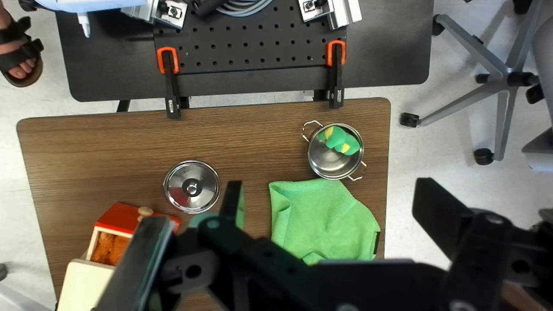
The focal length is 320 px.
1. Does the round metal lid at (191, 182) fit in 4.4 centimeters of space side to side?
no
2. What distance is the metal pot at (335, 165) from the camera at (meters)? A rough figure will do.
0.54 meters
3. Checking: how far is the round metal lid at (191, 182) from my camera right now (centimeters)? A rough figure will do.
53 centimeters
